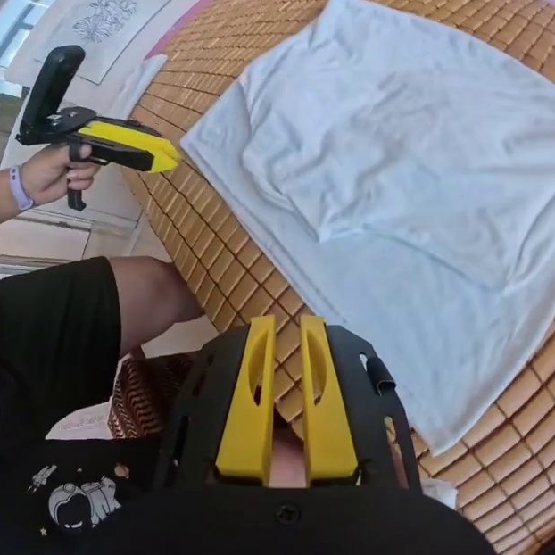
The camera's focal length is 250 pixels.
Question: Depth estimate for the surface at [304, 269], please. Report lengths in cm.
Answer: The depth is 25.1 cm.

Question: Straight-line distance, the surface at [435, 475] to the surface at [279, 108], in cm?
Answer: About 46.1 cm, straight-line.

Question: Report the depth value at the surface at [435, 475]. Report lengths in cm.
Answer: The surface at [435, 475] sits about 15.2 cm away.

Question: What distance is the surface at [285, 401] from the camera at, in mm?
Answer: I'd say 236 mm.

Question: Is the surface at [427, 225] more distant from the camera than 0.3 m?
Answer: no

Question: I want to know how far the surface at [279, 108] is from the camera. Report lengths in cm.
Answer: Depth: 30.9 cm.

